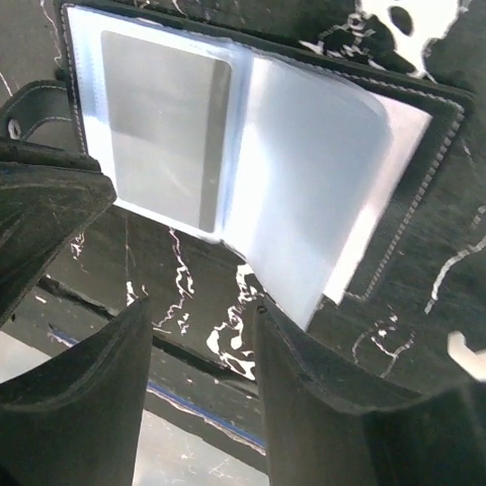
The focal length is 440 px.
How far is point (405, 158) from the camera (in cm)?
15.6
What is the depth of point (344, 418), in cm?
4.8
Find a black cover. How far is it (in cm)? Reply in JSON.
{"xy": [446, 101], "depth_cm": 13.8}
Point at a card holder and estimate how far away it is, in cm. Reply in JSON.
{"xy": [266, 120], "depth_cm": 16.6}
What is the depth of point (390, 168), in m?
0.16
